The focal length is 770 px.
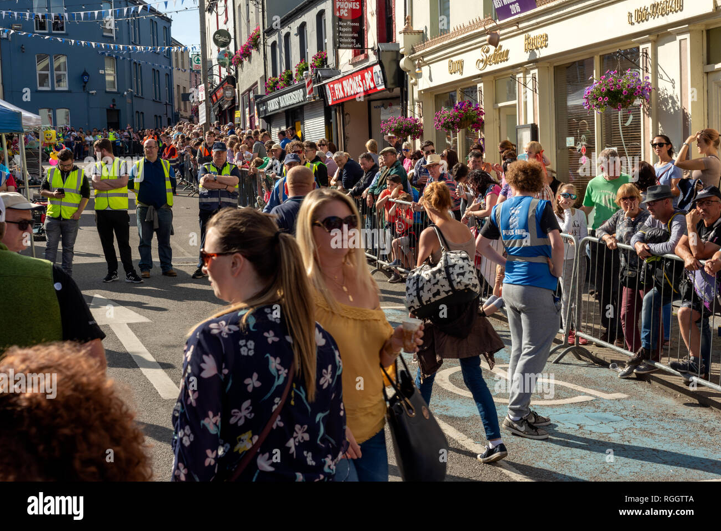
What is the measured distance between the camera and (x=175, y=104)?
72.3 metres

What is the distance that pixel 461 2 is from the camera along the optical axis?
17592 millimetres

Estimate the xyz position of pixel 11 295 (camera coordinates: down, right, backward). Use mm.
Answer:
(117, -1369, -3025)

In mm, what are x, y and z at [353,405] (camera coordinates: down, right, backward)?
(567, -30, -3131)

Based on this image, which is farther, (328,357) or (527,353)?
(527,353)

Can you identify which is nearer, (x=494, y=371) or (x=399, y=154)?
(x=494, y=371)

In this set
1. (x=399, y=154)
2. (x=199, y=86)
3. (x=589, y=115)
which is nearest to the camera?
(x=589, y=115)

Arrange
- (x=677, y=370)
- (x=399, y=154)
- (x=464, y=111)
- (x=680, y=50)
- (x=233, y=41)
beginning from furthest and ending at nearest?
(x=233, y=41) > (x=399, y=154) > (x=464, y=111) > (x=680, y=50) > (x=677, y=370)

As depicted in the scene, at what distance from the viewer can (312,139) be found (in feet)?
99.2

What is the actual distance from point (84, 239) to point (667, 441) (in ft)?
48.4

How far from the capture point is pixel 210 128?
113 ft

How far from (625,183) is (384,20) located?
47.8 feet

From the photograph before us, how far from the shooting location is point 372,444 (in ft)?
10.3

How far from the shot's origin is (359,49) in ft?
79.3

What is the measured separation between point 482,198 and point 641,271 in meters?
3.07

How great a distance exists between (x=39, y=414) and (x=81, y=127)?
5542 cm

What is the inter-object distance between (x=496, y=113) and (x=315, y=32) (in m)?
13.2

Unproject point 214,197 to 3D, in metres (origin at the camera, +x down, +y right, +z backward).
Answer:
(-1.08, -2.32, -12.27)

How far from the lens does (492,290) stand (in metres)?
10.1

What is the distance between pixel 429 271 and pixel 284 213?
8.79 feet

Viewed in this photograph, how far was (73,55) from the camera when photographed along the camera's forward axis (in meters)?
52.2

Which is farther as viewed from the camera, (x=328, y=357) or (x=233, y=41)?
(x=233, y=41)

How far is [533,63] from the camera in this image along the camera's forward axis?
14928 millimetres
